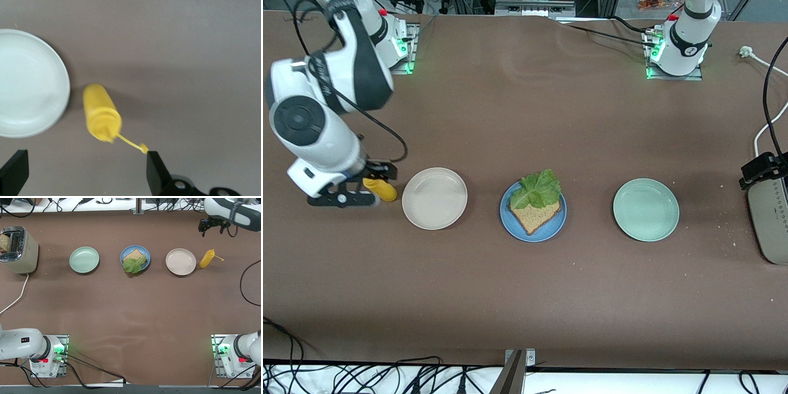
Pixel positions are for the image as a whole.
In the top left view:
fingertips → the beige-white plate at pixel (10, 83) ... 0.274 m
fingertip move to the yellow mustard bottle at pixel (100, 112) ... right: 0.009 m, up: 0.004 m and forward: 0.118 m
